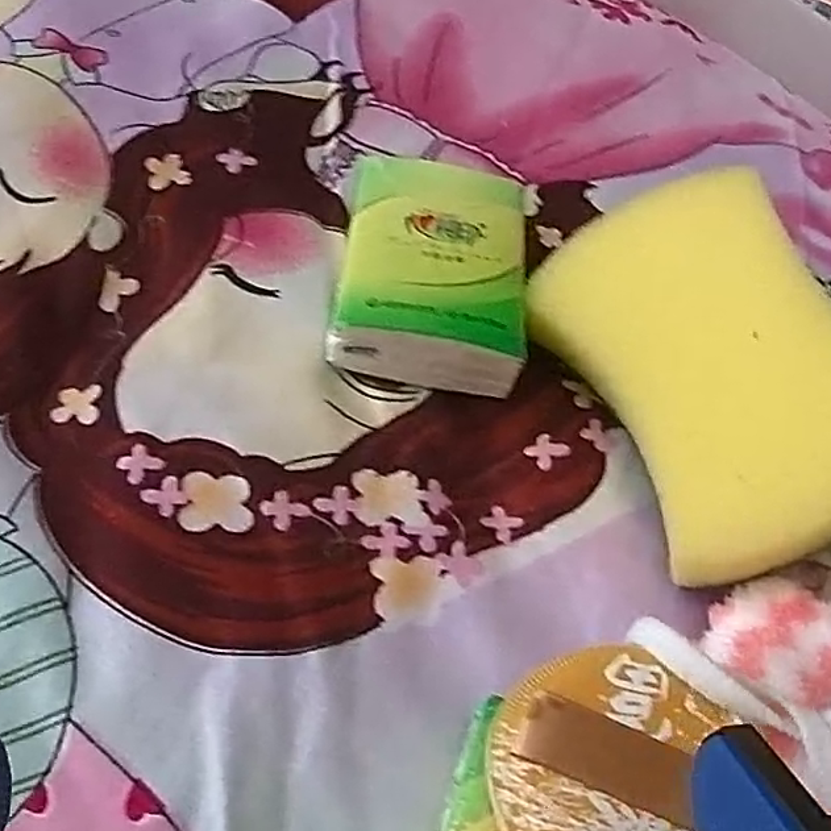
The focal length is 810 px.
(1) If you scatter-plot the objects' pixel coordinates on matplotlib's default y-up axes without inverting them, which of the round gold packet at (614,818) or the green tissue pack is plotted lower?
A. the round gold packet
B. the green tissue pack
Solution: B
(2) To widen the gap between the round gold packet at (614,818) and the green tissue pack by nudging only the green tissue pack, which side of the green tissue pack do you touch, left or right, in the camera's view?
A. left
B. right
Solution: B
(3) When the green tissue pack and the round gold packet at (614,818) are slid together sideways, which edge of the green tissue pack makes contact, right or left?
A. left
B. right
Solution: B
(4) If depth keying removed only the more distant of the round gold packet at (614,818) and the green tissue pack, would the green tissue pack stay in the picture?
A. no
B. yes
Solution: A
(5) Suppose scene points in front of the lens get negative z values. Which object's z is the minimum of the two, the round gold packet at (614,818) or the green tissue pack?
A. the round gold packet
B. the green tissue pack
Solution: B
